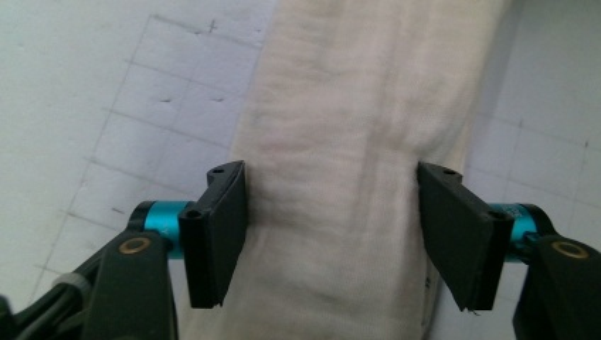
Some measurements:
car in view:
False.
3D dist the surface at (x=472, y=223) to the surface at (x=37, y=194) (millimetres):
138
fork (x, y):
Not in frame.
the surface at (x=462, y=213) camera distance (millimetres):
69
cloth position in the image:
(x=347, y=142)
